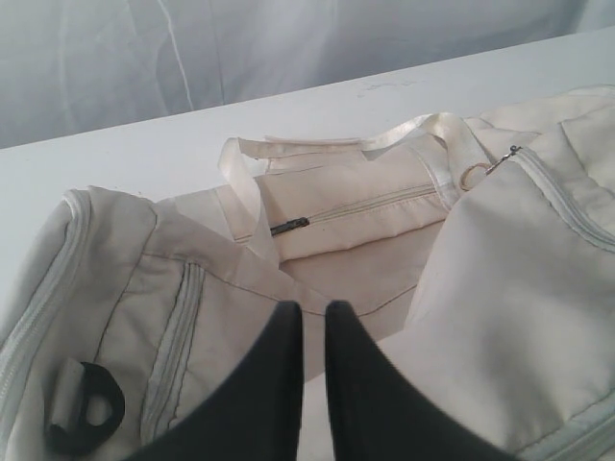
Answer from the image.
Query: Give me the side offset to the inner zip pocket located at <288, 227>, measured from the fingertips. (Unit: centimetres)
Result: Left by 1.9 cm
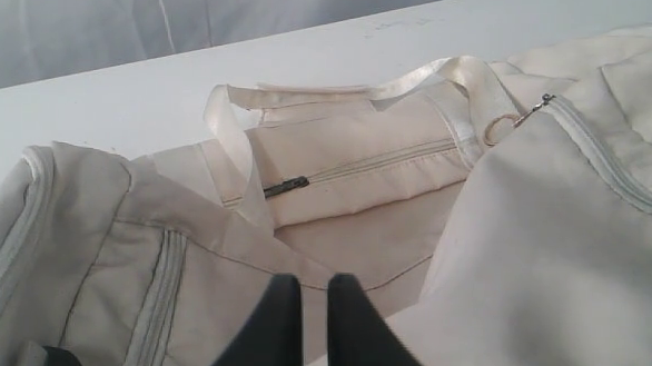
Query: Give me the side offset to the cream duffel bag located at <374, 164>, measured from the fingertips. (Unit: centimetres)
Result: Right by 5.5 cm
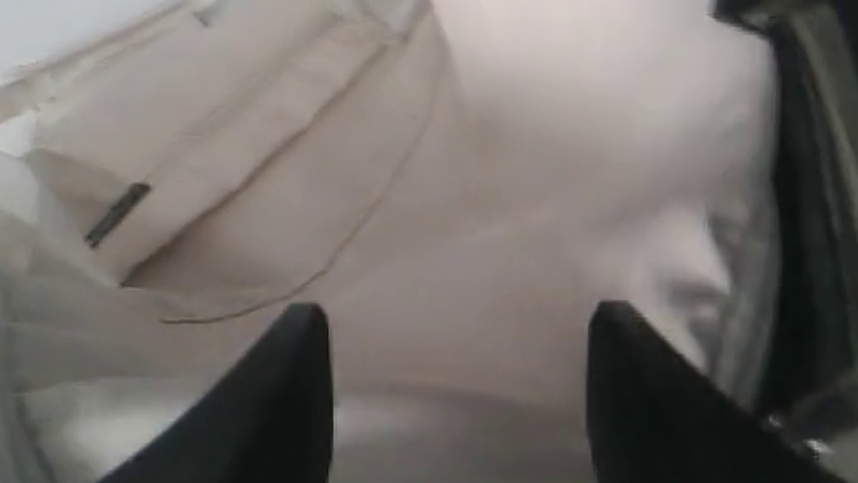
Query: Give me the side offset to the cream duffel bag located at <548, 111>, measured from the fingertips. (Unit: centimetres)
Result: Right by 3.9 cm
